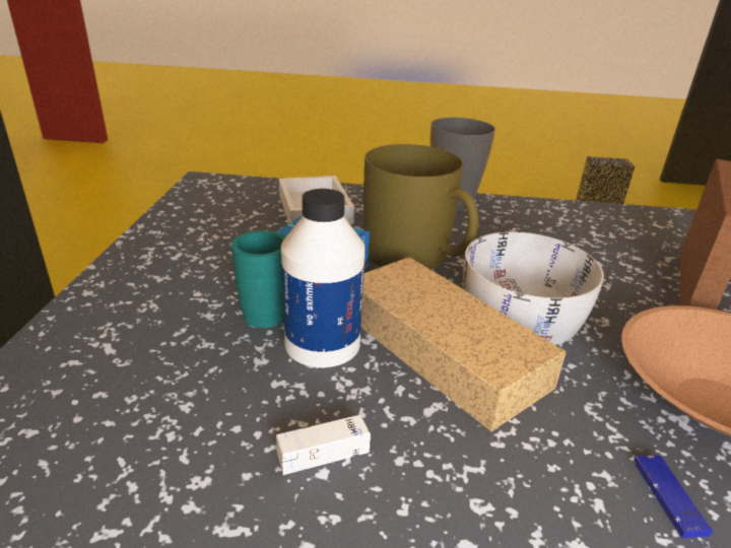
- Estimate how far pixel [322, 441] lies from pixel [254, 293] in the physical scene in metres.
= 0.150
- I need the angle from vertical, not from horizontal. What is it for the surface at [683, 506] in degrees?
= 90
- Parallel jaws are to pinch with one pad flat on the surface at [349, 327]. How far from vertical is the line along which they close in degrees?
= 90
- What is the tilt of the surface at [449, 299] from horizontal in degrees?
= 0
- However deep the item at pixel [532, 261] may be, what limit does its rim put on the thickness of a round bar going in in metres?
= 0.114
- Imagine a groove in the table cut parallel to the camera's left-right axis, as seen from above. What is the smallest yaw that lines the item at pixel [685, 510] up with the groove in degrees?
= 85
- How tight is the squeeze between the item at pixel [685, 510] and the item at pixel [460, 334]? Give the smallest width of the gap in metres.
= 0.072
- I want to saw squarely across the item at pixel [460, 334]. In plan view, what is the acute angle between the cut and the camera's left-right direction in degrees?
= 40
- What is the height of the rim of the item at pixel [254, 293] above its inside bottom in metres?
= 0.067
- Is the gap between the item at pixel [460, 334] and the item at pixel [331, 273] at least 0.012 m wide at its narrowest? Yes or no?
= No.
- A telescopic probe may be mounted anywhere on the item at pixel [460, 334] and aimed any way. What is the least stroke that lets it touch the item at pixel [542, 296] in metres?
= 0.006
